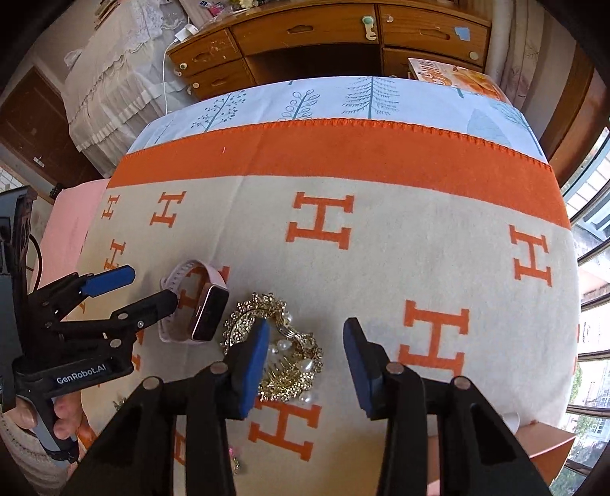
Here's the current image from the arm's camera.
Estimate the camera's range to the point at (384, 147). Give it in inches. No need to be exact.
7 inches

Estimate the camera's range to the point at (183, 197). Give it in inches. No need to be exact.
9 inches

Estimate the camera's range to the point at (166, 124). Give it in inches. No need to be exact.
12 inches

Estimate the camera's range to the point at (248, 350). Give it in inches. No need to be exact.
4 inches

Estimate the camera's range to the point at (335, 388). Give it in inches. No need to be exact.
5 inches

